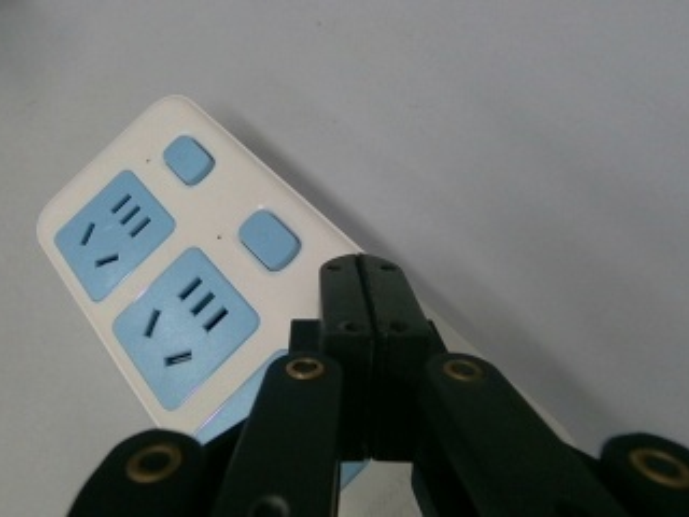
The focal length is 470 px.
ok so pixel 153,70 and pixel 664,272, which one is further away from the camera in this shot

pixel 153,70

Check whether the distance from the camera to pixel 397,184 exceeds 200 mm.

no

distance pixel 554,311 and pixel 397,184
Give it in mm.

61 mm

